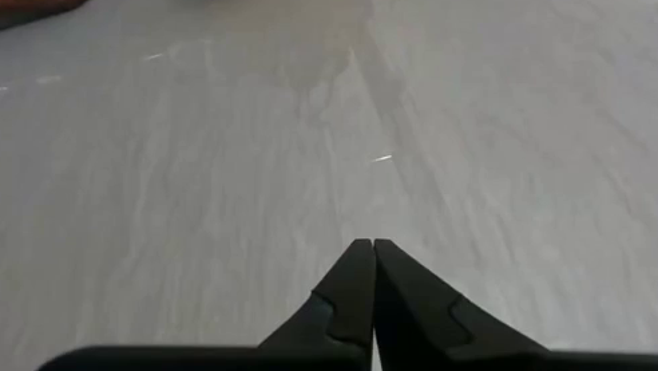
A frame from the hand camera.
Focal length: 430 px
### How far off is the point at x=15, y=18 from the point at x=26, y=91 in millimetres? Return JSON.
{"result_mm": 132}

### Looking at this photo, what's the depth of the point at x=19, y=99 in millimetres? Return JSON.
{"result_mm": 323}

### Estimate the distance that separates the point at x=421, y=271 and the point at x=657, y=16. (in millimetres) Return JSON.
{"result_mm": 244}

